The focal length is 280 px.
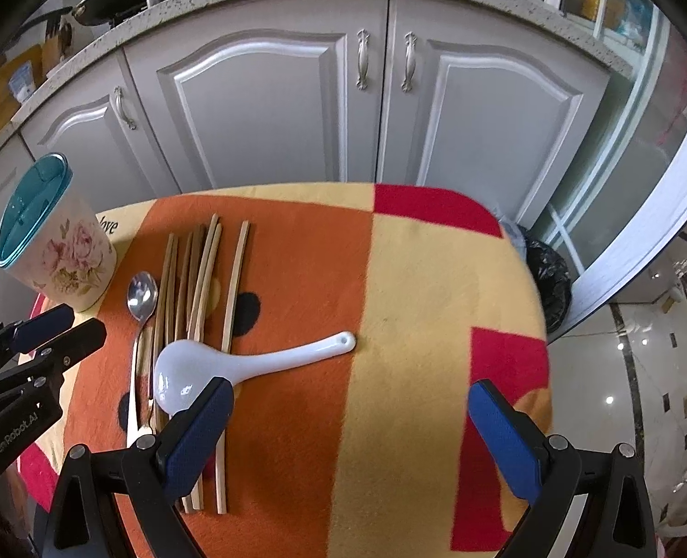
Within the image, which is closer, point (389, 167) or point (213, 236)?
point (213, 236)

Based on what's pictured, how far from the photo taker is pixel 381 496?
0.443 ft

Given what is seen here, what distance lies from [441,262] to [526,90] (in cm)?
42.3

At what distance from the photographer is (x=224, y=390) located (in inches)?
3.96

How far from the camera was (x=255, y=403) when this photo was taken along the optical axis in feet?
0.552

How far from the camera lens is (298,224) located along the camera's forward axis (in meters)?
0.250

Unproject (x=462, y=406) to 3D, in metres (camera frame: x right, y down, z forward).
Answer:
(0.080, 0.084, 0.165)

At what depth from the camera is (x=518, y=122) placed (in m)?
0.403

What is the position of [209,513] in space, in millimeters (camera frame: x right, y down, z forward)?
(-90, 152, 123)

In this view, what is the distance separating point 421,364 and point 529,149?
21.10 inches

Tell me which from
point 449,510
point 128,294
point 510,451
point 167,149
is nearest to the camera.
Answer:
point 510,451

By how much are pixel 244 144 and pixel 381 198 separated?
0.360 m

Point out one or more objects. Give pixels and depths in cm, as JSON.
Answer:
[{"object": "white spoon", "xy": [251, 366], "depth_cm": 17.2}, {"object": "black bin bag", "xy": [551, 279], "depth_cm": 52.7}]

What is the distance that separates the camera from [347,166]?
53.5 cm

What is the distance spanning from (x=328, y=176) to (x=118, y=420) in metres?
0.537

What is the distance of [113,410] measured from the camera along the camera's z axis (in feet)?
0.513

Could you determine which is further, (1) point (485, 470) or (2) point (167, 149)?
(2) point (167, 149)

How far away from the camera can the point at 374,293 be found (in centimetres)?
21.2
